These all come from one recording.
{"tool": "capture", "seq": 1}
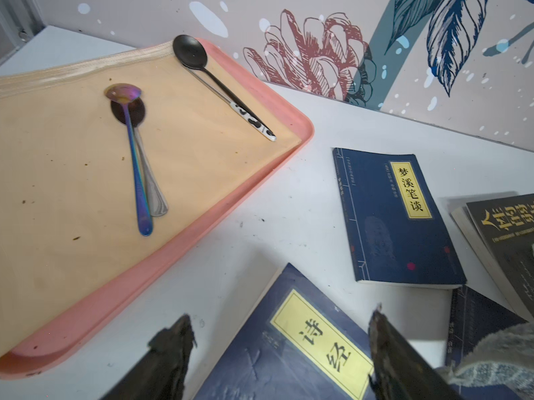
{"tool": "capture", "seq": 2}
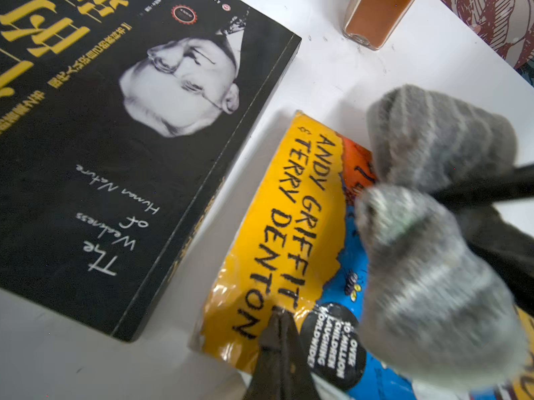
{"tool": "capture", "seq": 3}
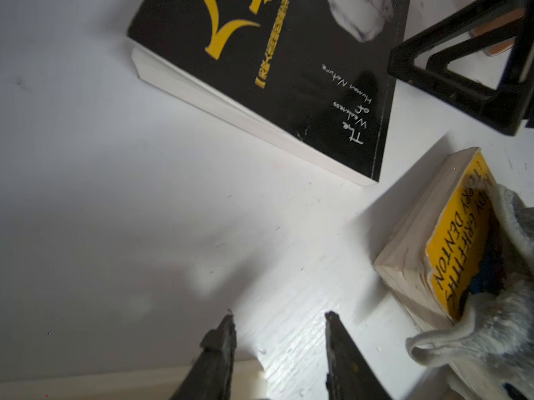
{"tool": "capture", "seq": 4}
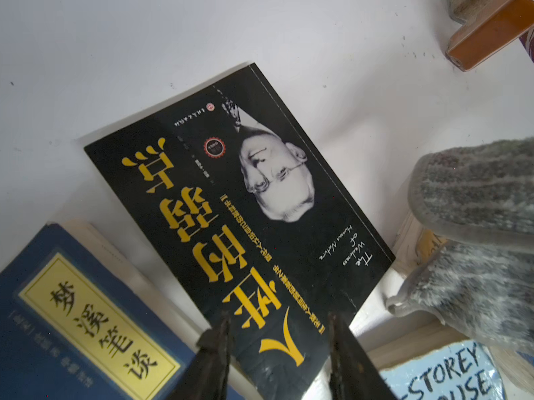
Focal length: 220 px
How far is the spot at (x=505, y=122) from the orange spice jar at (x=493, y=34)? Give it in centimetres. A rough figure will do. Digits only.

12

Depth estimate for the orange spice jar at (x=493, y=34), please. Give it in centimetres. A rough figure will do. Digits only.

25

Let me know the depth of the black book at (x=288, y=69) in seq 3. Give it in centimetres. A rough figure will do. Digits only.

12

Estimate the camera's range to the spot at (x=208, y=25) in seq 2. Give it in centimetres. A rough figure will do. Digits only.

15

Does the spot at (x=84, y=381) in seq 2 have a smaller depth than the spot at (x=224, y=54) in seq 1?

Yes

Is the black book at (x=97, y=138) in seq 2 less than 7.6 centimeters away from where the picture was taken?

No

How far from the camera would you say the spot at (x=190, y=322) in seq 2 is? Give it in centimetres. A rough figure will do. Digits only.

11

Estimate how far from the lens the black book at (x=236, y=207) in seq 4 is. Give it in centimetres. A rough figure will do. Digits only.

17

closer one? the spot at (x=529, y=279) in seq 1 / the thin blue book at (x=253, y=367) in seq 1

thin blue book at (x=253, y=367) in seq 1

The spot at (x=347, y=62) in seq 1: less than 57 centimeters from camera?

Yes

